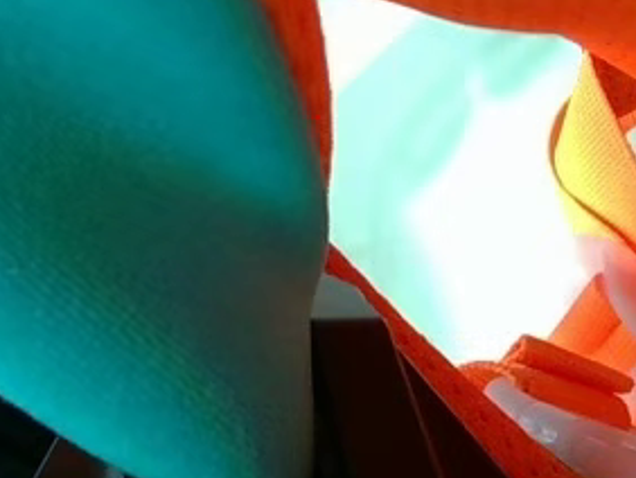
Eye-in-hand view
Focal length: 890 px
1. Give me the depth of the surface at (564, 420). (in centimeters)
12.5
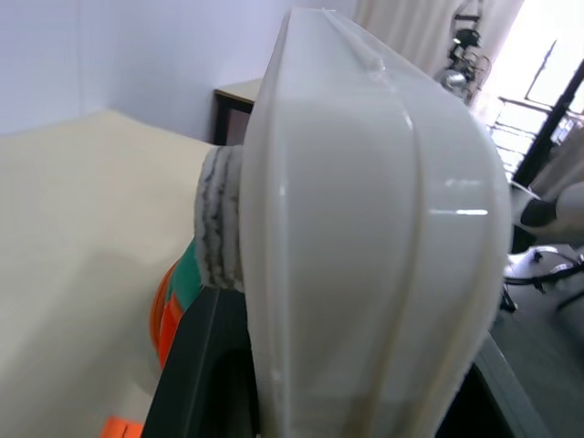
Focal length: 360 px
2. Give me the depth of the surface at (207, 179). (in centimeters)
6.4
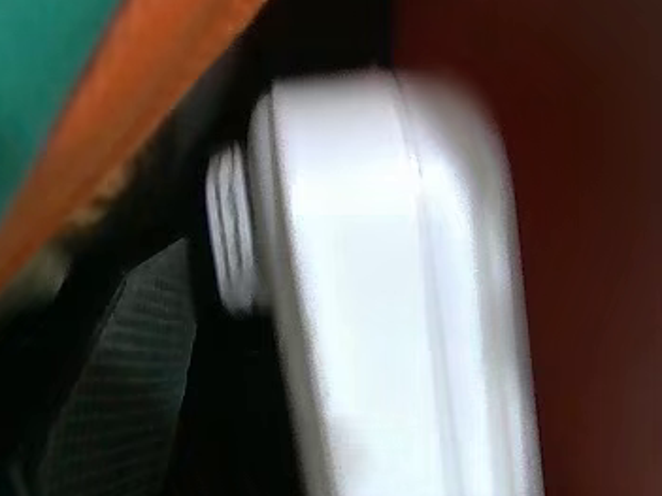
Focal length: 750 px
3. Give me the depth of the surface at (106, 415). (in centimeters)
7.2
